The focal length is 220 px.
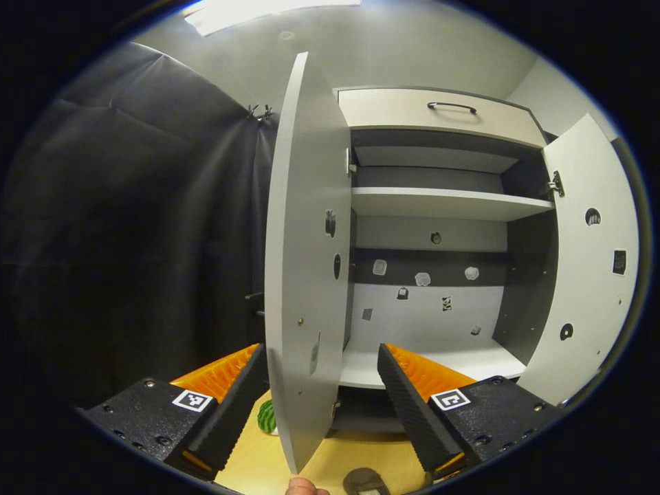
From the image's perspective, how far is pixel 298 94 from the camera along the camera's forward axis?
0.549 ft

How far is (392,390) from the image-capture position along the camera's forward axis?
0.325 feet

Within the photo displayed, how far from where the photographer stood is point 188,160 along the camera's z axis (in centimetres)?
62.9

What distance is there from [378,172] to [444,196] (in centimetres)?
33.0

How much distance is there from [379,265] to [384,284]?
2.64 inches

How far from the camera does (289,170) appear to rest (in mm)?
167

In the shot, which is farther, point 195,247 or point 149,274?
point 195,247

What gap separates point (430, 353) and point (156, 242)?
954 mm

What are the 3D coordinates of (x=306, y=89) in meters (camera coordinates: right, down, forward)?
(-0.024, -0.201, 0.184)

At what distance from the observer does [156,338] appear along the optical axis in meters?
0.494

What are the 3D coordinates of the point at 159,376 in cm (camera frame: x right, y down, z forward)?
(-58.7, 50.4, 45.5)

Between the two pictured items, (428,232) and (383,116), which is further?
(428,232)

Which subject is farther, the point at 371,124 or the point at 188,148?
the point at 188,148

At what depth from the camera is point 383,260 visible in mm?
655

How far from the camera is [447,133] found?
1.285 feet

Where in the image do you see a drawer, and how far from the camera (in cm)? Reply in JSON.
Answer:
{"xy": [438, 113], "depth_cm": 36.2}

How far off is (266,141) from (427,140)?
0.837 metres

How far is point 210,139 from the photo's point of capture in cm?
70.2
